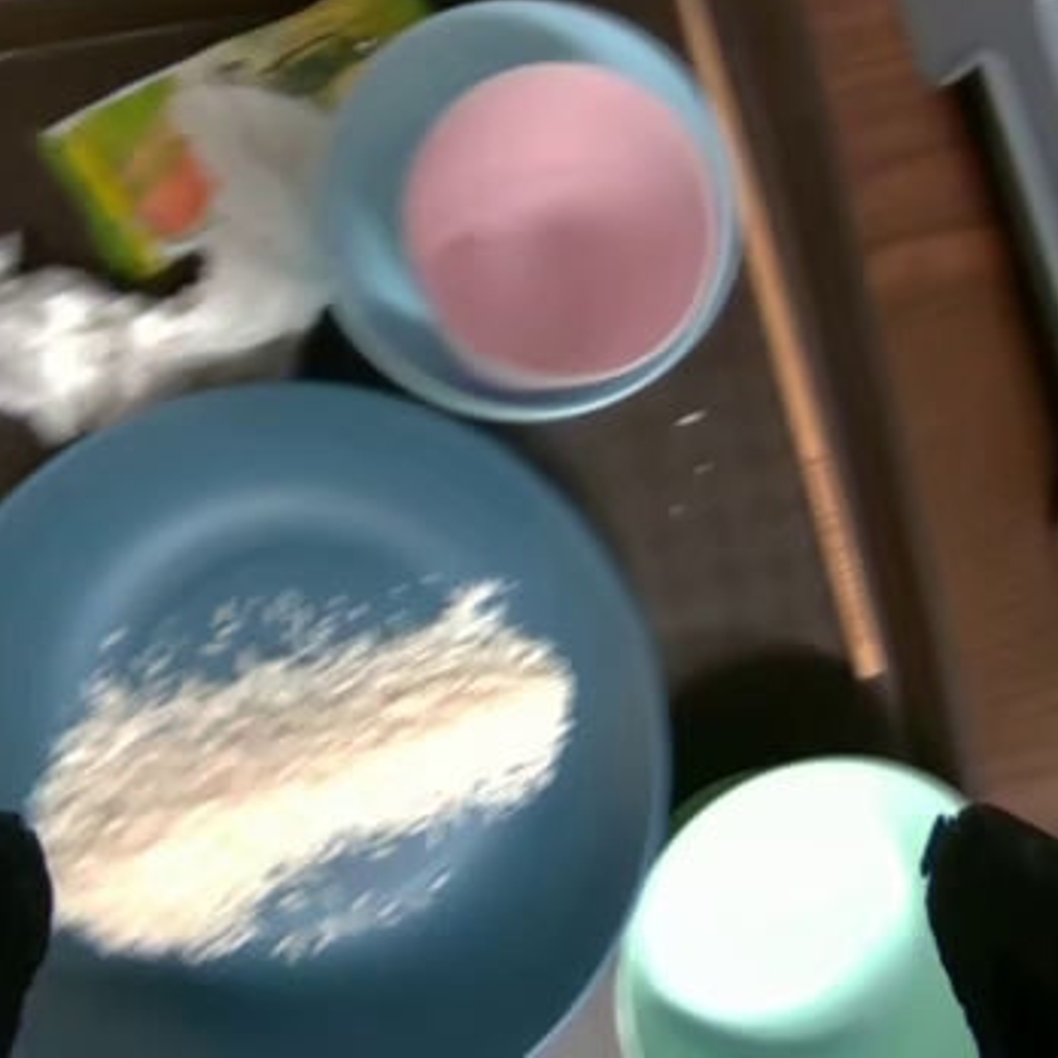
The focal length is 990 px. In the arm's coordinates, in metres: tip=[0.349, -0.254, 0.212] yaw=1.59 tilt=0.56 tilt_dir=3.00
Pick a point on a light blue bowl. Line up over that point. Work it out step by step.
Light blue bowl: pixel (506, 34)
Going straight down, the gripper lands at: (406, 685)
Gap right in the image ≈ 0.024 m
Gap up in the image ≈ 0.187 m
Image right, in the arm's axes = (cos(yaw), sin(yaw)) = (cos(1.59), sin(1.59)) = (-0.019, 1.000)
Image up, in the arm's axes = (-sin(yaw), cos(yaw)) = (-1.000, -0.019)
Move = gap right * image right + gap up * image up = 0.024 * (-0.019, 1.000) + 0.187 * (-1.000, -0.019) = (-0.187, 0.020) m
Goal = tip + move = (0.349, -0.254) + (-0.187, 0.020) = (0.162, -0.234) m
Distance to move = sqrt((-0.187)^2 + 0.020^2) = 0.188 m
Lined up to begin with (within 0.02 m)? 0.188 >= 0.02, so no
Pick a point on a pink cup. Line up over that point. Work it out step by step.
Pink cup: pixel (557, 223)
Going straight down, the gripper lands at: (406, 685)
Gap right in the image ≈ 0.031 m
Gap up in the image ≈ 0.115 m
Image right, in the arm's axes = (cos(yaw), sin(yaw)) = (cos(1.59), sin(1.59)) = (-0.019, 1.000)
Image up, in the arm's axes = (-sin(yaw), cos(yaw)) = (-1.000, -0.019)
Move = gap right * image right + gap up * image up = 0.031 * (-0.019, 1.000) + 0.115 * (-1.000, -0.019) = (-0.116, 0.029) m
Goal = tip + move = (0.349, -0.254) + (-0.116, 0.029) = (0.233, -0.225) m
Distance to move = sqrt((-0.116)^2 + 0.029^2) = 0.120 m
Lined up to begin with (within 0.02 m)? 0.120 >= 0.02, so no
